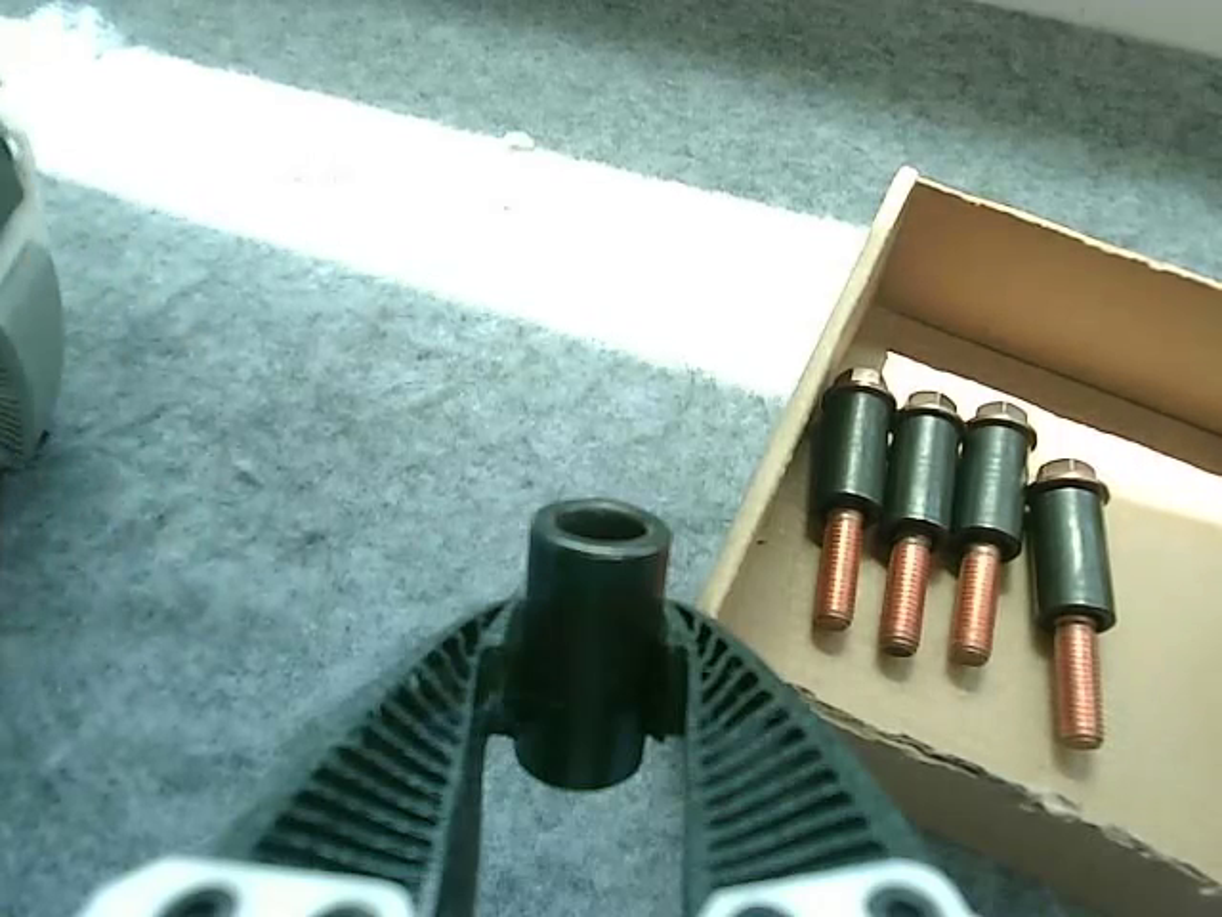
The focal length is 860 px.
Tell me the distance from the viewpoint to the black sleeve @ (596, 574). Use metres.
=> 0.11 metres
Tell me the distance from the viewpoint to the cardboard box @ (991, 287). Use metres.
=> 0.26 metres
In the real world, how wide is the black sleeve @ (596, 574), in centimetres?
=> 2 centimetres
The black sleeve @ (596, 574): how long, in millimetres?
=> 39 millimetres
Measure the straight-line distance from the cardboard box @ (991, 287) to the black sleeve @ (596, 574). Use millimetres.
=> 197 millimetres
